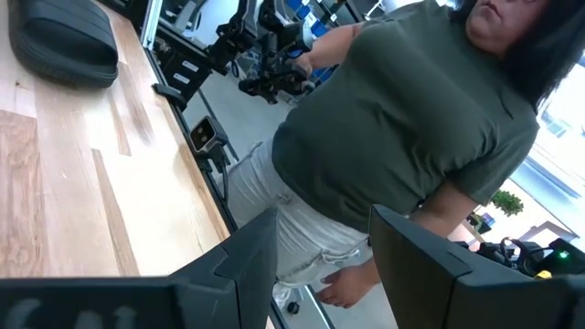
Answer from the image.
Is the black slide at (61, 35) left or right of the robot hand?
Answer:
For the black slide at (61, 35), it's left.
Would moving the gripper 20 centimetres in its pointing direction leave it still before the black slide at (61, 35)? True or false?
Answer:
true
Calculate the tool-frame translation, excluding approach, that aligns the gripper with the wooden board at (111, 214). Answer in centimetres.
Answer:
It's 16.9 centimetres left and 6.9 centimetres down in the gripper's frame.
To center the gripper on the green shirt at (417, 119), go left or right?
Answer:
Looks like right.
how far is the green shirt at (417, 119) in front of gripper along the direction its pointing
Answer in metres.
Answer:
0.385 metres from the fingertips.
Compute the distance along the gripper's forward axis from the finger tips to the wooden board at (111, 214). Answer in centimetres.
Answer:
That'd be 12.7 centimetres.
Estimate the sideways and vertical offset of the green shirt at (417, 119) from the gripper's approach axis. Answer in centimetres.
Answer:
Aligning the claw with the green shirt at (417, 119) in gripper coordinates takes 18.8 centimetres right and 3.5 centimetres down.
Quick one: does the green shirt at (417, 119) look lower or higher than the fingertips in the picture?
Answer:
In the picture, the green shirt at (417, 119) appears higher than the fingertips.
